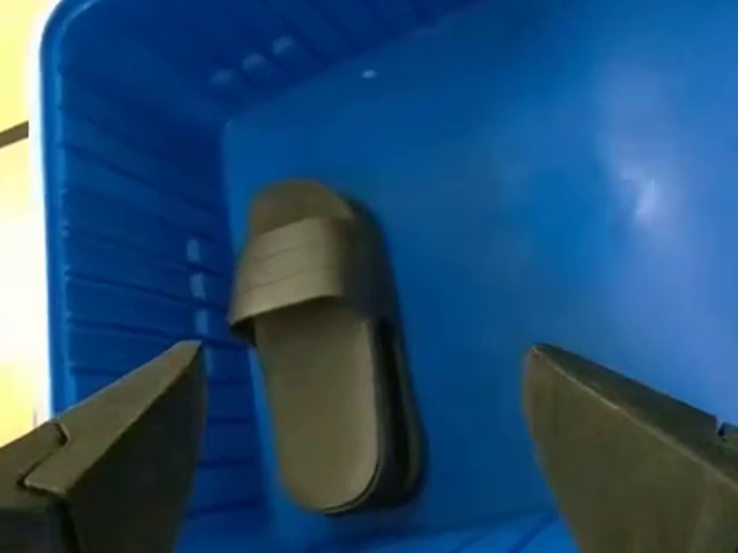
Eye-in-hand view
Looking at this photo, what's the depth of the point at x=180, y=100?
Approx. 50.7 centimetres.

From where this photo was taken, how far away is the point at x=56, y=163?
Approx. 40.3 centimetres.

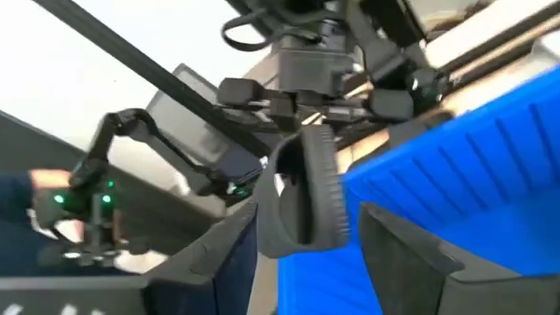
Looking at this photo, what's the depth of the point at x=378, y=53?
Approx. 28.5 centimetres.

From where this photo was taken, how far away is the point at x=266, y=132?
Approx. 73.8 centimetres.

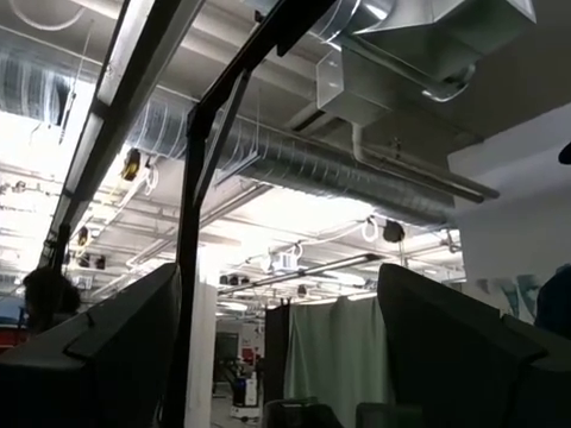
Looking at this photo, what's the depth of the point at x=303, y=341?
Approx. 277.0 centimetres.

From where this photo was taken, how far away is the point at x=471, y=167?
Approx. 336.3 centimetres.

